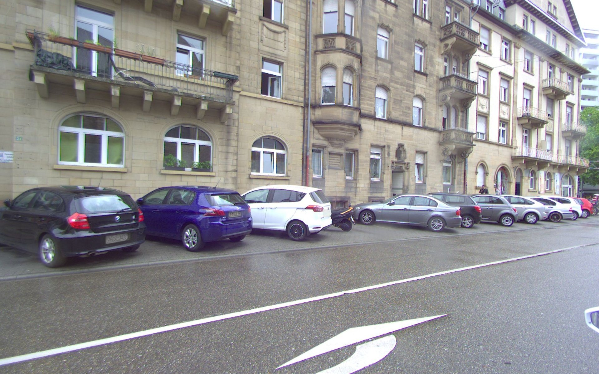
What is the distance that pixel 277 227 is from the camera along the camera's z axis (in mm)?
9251

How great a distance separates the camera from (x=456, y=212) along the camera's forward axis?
1217 centimetres

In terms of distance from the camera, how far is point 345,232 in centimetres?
1054

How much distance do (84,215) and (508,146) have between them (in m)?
32.2

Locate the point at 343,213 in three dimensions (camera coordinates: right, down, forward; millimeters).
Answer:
(1505, 836, 11116)

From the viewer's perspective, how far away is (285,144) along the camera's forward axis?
15.7m

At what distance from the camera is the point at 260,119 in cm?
1483

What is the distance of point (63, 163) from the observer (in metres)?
10.5

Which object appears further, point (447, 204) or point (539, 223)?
point (539, 223)

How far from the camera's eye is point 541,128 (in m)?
31.7

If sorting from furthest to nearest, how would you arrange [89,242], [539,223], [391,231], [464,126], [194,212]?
[464,126]
[539,223]
[391,231]
[194,212]
[89,242]

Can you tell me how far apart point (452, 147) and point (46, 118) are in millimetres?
23846

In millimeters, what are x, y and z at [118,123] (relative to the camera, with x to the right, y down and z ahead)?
(-6908, -2385, 11582)

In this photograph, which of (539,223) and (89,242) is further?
(539,223)

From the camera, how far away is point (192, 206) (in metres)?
7.21

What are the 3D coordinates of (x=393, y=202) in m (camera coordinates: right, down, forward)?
(3.83, 0.54, 12.83)

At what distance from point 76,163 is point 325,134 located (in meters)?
11.2

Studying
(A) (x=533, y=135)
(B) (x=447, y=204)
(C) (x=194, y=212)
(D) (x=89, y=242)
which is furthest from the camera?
(A) (x=533, y=135)

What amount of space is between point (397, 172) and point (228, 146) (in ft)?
40.6

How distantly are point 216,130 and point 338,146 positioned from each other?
278 inches

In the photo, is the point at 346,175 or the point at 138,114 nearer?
the point at 138,114

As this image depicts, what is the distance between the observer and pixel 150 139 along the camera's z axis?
39.2ft

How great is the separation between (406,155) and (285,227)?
546 inches
